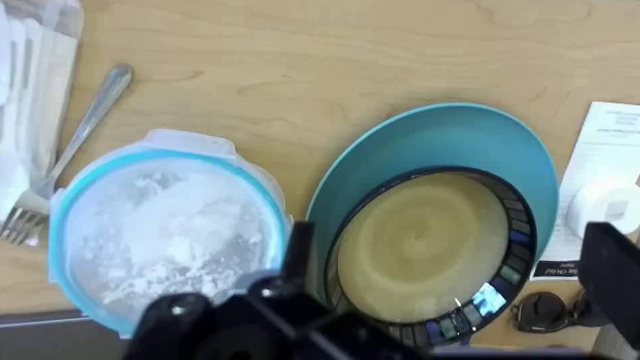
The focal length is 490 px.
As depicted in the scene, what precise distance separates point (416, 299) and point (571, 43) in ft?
0.946

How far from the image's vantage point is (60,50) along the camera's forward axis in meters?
0.368

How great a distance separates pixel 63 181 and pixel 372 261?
280 millimetres

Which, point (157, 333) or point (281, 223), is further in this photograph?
point (281, 223)

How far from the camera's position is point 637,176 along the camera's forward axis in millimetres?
518

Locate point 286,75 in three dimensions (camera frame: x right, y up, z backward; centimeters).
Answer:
(-2.7, 8.6, -40.7)

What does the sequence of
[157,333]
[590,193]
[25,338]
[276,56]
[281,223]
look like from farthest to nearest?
[590,193], [25,338], [276,56], [281,223], [157,333]

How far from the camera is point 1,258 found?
43.2 centimetres

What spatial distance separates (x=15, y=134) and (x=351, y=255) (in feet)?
0.954

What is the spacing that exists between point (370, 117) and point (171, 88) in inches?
6.57

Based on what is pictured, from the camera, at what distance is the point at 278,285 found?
11.7 cm

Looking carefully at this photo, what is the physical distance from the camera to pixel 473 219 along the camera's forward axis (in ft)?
1.574

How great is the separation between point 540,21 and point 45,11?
39.1cm

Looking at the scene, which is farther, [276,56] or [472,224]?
[472,224]

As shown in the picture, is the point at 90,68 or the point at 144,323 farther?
the point at 90,68

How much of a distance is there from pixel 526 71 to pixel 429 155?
0.117 metres

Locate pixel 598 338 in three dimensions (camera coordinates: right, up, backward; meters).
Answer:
(0.376, -0.215, -0.640)

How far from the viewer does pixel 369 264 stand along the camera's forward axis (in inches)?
19.01

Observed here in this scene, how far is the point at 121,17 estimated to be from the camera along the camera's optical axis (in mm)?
368

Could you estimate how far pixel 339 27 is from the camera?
0.397 metres

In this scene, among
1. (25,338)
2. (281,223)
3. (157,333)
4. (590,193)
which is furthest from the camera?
(590,193)

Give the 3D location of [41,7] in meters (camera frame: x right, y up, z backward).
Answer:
(-0.192, 0.119, -0.356)

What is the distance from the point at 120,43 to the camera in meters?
0.376
